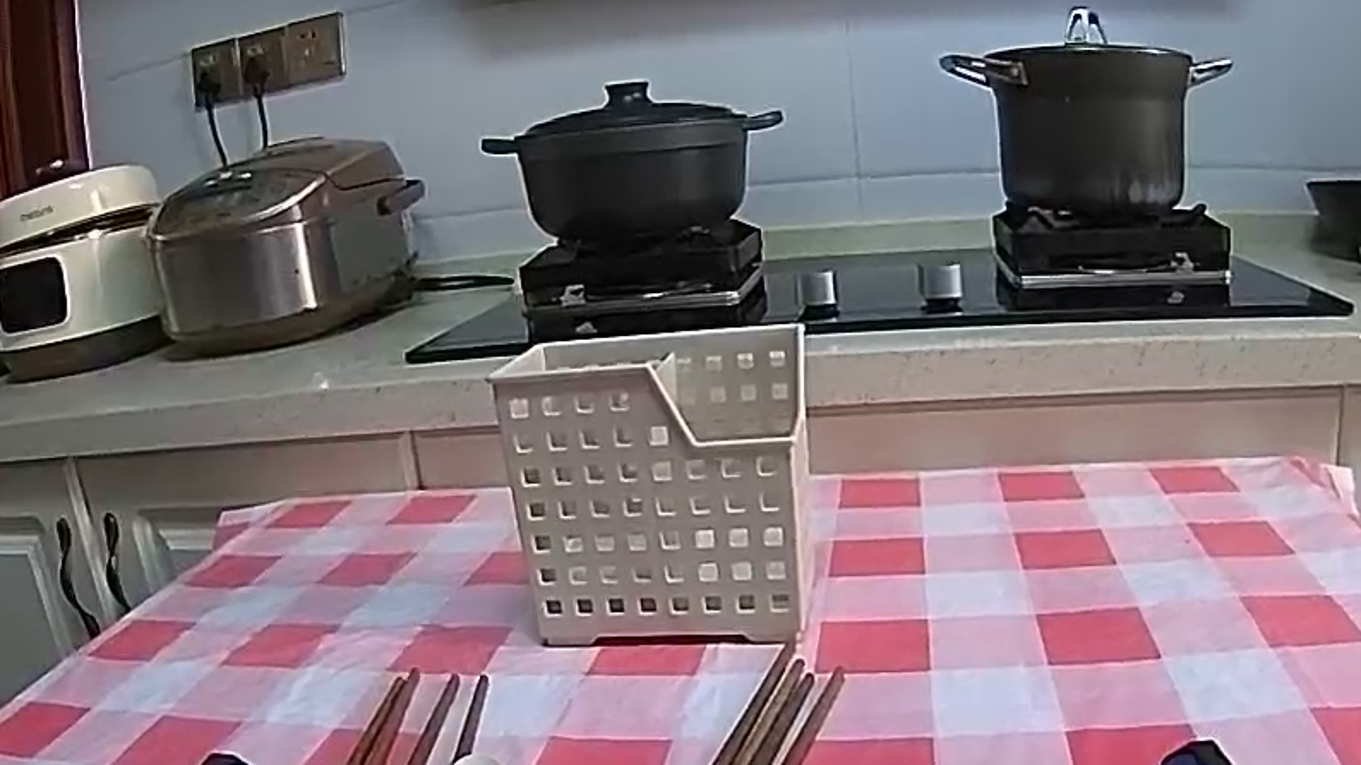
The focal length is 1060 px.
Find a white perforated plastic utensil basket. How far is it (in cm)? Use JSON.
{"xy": [653, 460], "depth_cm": 50.8}
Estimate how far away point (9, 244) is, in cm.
105.8
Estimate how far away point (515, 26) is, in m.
1.28
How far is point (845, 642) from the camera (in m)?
0.52
